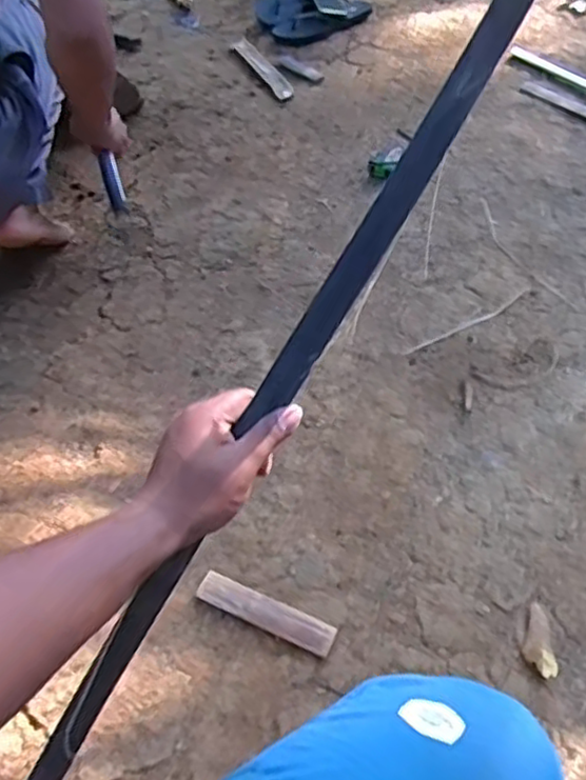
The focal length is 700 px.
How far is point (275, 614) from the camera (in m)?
0.823
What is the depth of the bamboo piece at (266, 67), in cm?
164.6
